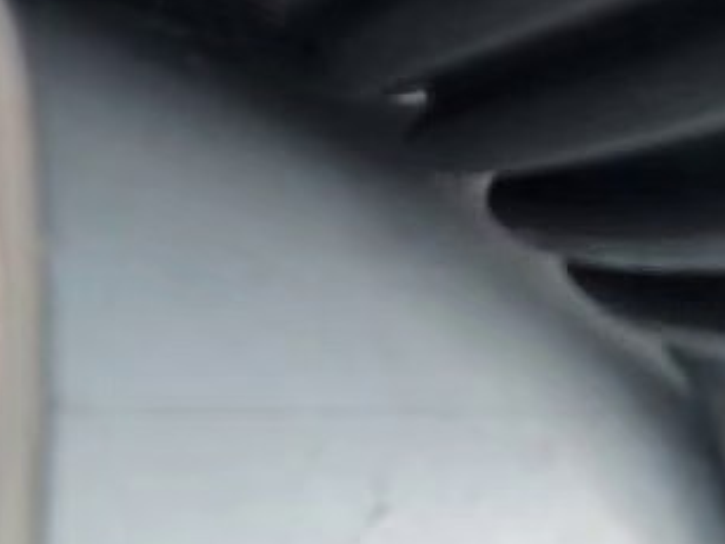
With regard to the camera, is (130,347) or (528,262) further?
(528,262)

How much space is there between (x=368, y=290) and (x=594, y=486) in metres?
0.032

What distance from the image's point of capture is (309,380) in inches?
2.44

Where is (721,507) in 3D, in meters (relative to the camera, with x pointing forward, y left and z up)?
(0.084, -0.040, -0.027)

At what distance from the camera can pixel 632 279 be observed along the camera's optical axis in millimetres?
75

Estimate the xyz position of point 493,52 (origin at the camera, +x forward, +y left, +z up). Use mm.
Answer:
(63, -11, 19)

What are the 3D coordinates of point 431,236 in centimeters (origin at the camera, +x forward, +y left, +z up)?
(7.2, -0.7, 0.4)

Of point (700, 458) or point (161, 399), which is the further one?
point (700, 458)

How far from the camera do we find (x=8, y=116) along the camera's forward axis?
0.200 ft

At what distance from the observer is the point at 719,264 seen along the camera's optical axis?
67mm

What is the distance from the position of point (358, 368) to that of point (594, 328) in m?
0.029

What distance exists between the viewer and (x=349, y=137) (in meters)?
0.071

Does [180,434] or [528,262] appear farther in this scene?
[528,262]

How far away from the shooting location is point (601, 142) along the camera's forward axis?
2.50 inches

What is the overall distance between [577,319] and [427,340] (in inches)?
0.76

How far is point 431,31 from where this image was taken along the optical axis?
0.208 feet

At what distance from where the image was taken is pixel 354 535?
0.062m

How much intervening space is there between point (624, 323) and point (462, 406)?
22 mm

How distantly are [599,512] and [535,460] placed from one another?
1.0 centimetres

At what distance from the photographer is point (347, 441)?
6.3 cm
